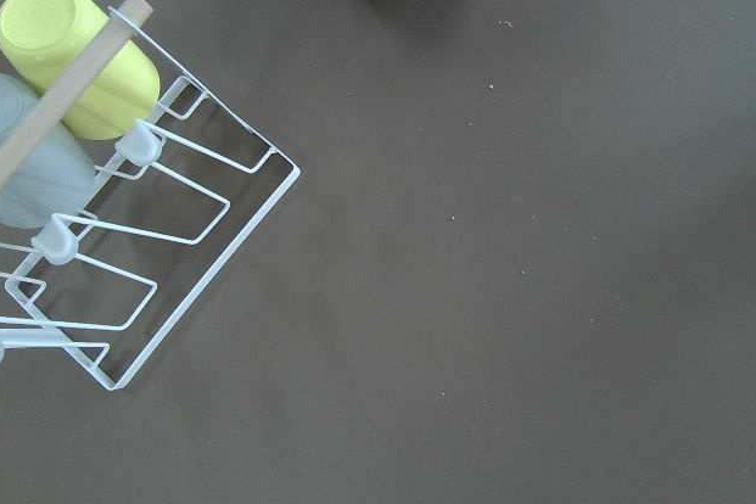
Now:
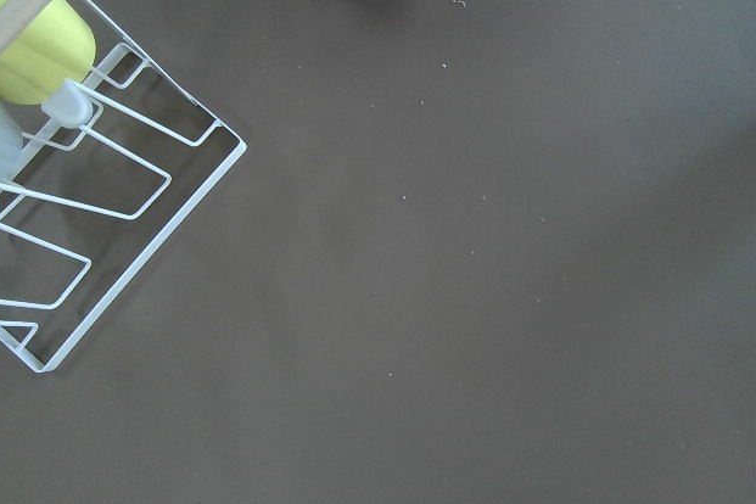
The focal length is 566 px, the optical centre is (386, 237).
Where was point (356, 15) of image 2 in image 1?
[403, 40]
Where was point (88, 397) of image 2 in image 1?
[156, 414]
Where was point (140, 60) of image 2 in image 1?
[199, 92]
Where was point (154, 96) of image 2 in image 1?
[212, 126]
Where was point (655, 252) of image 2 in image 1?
[713, 269]
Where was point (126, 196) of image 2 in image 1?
[187, 223]
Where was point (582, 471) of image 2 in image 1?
[640, 493]
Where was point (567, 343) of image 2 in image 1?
[623, 363]
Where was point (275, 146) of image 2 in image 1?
[327, 171]
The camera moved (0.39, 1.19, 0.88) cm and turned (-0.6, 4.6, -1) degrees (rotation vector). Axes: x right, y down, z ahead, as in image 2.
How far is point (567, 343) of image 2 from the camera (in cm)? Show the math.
Match in image 1: (623, 363)
Lens distortion: small
Corrected for the turn = (623, 363) rotated by (0.6, -4.6, 1) degrees = (569, 357)
Shift in y = 357 − 343 = 14 px
Pixels from centre = 357 − 237 = 120 px
Depth = (focal length × move down − pixels from centre × move ahead) / shift = (566 × 1.19 − 120 × 0.88) / 14 = (673.54 − 105.6) / 14 = 567.94 / 14 = 40.6 cm
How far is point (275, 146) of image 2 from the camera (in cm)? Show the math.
Match in image 1: (327, 171)
Lens distortion: small
Corrected for the turn = (327, 171) rotated by (0.6, -4.6, 1) degrees = (282, 163)
Shift in y = 163 − 146 = 17 px
Pixels from centre = 163 − 237 = -74 px
Depth = (focal length × move down − pixels from centre × move ahead) / shift = (566 × 1.19 − (-74) × 0.88) / 17 = (673.54 − (-65.12)) / 17 = 738.66 / 17 = 43.5 cm
